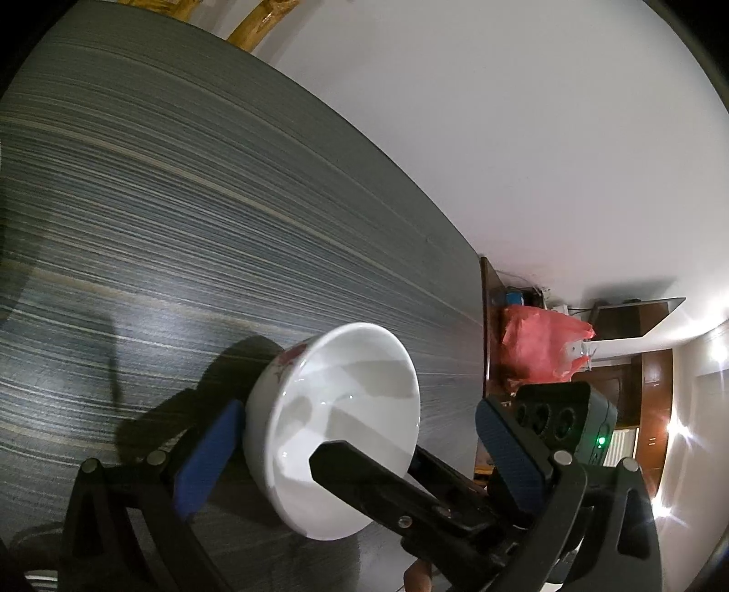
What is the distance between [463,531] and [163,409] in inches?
5.86

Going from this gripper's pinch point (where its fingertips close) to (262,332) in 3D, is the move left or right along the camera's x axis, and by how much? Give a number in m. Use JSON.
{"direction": "left", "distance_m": 0.062}

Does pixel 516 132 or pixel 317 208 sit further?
pixel 516 132

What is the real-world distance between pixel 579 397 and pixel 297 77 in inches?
16.34

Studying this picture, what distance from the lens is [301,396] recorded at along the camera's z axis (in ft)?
0.538

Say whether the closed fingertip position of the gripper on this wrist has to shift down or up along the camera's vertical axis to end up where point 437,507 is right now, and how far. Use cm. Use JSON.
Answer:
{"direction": "down", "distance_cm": 3.7}

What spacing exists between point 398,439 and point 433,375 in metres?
0.184

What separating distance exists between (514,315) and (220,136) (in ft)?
3.569

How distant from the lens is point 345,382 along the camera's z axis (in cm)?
17.7

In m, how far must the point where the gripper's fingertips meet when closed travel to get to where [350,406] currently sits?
0.057

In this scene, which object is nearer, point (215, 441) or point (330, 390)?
point (215, 441)

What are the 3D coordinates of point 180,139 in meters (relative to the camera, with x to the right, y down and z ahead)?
(-0.116, -0.114, 0.128)

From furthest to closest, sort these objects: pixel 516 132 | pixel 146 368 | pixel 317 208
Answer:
pixel 516 132
pixel 317 208
pixel 146 368

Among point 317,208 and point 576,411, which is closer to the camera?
point 576,411

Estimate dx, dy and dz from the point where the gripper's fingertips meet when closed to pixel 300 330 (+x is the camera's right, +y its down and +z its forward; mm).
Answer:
(-41, -24, 66)

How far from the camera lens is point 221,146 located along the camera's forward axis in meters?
0.153

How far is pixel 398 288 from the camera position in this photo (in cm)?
30.2

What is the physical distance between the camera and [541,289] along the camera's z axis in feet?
3.474

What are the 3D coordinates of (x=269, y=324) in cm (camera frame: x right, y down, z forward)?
(-5.8, 0.6, 17.7)

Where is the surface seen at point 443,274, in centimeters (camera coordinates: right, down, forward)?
(12.8, -6.1, 41.0)

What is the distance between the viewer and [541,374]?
0.862 meters

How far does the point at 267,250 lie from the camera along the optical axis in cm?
18.0

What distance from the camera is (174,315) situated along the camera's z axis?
0.420 feet

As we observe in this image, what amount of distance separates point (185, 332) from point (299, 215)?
0.401ft

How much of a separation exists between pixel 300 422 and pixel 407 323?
178 mm

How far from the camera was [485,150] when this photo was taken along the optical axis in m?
0.384

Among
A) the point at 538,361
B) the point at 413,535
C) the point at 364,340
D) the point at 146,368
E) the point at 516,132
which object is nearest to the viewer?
the point at 413,535
